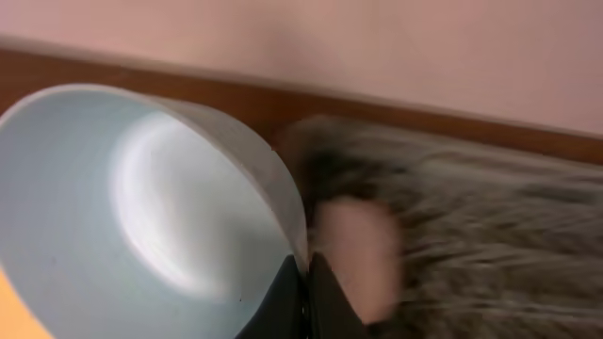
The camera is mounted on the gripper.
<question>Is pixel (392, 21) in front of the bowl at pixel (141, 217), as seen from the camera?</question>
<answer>nope</answer>
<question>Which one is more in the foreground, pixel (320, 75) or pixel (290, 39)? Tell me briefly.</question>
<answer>Pixel (320, 75) and pixel (290, 39) differ in depth, and the closer of them is pixel (290, 39).</answer>
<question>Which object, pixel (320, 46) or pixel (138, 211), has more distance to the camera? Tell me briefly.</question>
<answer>Of pixel (320, 46) and pixel (138, 211), the one farther from the camera is pixel (320, 46).</answer>
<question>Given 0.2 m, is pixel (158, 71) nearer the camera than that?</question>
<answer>nope</answer>
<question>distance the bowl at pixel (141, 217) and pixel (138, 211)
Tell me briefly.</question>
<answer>The actual distance between the bowl at pixel (141, 217) and pixel (138, 211) is close to 0.003 m.</answer>
